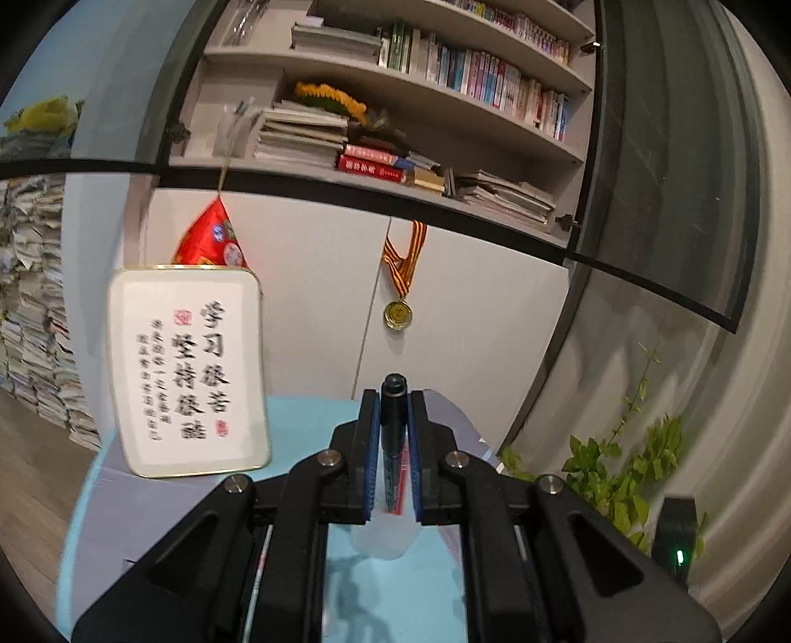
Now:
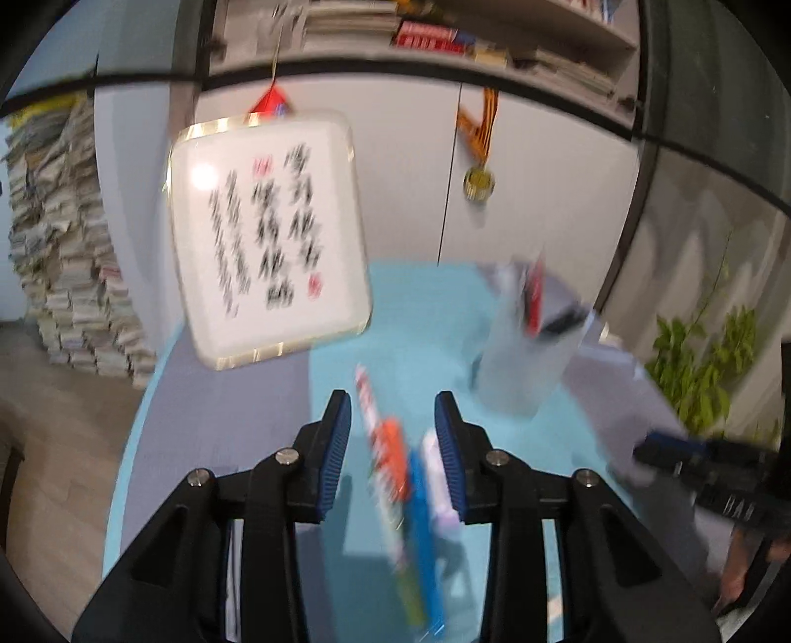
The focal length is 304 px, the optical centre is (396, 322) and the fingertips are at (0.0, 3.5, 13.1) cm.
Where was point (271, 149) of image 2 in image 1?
[192, 300]
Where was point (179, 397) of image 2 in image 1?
[113, 496]
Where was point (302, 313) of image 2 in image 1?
[212, 448]
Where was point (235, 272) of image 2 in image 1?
[157, 403]
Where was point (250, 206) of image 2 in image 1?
[172, 349]
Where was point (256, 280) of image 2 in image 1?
[175, 413]
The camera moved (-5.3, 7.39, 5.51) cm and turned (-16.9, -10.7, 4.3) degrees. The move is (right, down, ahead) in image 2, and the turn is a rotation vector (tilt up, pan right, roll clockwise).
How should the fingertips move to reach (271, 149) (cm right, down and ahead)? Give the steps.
Same point in image 1: (192, 300)
Lens distortion: too large to triangulate
Estimated depth ≈ 24.7 cm
Right of the camera ≈ -12.5 cm
Down from the camera ≈ -17.2 cm
From the fingertips = (right, down, depth) - fingertips = (-12.5, -17.2, 24.7) - (0.0, 3.5, 13.1) = (-12.5, -20.7, 11.6) cm
Would closing now pinch that exact spot? no
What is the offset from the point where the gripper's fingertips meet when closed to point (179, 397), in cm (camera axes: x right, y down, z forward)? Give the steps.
Same point in image 1: (113, 496)
Lens distortion: too large to triangulate
Estimated depth ≈ 22.7 cm
Right of the camera ≈ -20.6 cm
Down from the camera ≈ 7.1 cm
From the fingertips = (right, down, depth) - fingertips = (-20.6, 7.1, 22.7) - (0.0, 3.5, 13.1) = (-20.6, 3.6, 9.6) cm
Would closing now pinch that exact spot? no
